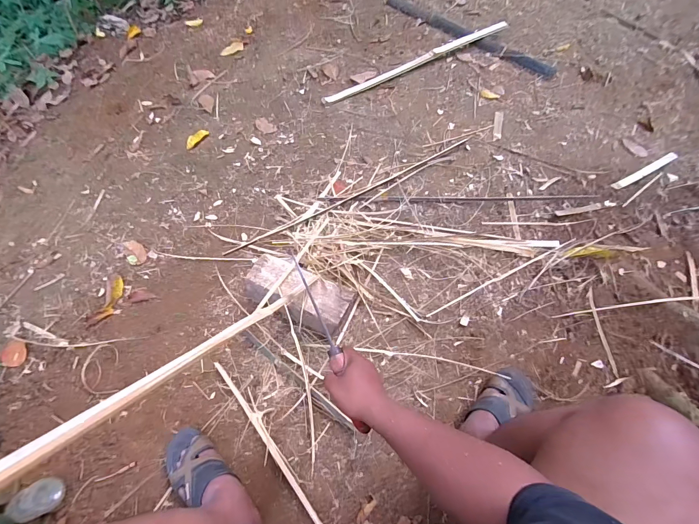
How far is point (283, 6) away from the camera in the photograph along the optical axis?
168.2cm

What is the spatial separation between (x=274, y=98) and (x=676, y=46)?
1680 mm

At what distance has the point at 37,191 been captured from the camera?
123.1 cm

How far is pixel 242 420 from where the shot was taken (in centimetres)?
80.9

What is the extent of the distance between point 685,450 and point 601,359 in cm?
59.1

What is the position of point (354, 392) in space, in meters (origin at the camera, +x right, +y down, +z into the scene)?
(0.007, 0.189, 0.487)

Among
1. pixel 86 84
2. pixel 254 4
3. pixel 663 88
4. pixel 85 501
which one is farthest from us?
pixel 254 4

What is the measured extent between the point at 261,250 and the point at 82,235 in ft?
2.04

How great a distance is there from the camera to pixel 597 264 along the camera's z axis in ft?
3.26

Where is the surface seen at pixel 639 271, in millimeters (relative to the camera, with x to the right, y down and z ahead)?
(857, 28, 1010)

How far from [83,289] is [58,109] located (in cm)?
100.5

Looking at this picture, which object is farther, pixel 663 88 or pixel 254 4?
pixel 254 4

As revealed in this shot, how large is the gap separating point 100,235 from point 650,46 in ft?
7.45

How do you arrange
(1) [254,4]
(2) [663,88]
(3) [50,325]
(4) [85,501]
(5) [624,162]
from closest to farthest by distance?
(4) [85,501] < (3) [50,325] < (5) [624,162] < (2) [663,88] < (1) [254,4]

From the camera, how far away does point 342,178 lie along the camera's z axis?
115.2cm

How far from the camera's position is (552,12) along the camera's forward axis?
1562 mm

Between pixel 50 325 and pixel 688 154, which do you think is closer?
pixel 50 325

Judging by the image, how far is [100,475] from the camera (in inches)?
29.20

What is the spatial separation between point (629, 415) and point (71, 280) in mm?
1328

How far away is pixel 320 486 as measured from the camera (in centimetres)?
73.9

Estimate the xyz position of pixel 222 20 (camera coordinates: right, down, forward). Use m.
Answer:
(-0.630, -1.193, 1.685)

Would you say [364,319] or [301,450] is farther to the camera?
[364,319]

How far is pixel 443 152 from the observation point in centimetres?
118.2
